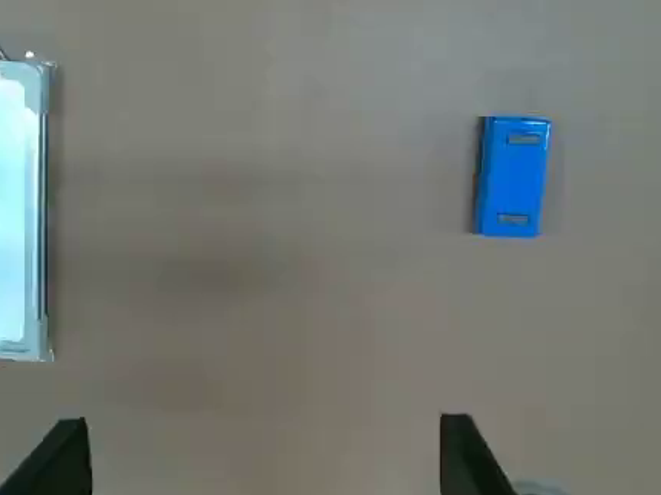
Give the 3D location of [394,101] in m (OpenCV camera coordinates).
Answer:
(0.060, -0.137, 0.551)

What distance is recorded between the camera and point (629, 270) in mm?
590

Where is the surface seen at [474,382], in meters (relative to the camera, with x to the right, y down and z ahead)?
(0.145, 0.135, 0.615)

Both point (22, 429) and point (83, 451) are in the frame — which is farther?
point (22, 429)

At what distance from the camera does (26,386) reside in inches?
24.14

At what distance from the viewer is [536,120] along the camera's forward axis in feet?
1.732

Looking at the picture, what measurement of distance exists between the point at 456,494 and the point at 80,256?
533mm

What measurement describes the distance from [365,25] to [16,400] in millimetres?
521

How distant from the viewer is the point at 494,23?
536 mm

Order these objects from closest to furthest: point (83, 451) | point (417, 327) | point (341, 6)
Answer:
point (83, 451) < point (341, 6) < point (417, 327)

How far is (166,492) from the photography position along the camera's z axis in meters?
0.641

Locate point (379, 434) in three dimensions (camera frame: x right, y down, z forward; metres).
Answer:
(0.050, 0.192, 0.627)

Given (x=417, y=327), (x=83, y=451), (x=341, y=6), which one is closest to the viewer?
(x=83, y=451)

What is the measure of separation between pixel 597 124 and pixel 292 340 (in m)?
0.358

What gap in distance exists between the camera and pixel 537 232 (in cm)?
54.9

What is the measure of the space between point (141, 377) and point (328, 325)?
0.201 metres

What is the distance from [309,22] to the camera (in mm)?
534

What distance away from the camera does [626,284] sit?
59.3cm

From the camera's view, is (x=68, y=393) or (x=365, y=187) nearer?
(x=365, y=187)

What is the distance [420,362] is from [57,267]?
377 millimetres

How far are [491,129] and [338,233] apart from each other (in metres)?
0.171

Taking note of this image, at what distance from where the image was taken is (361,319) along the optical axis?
59.9 cm
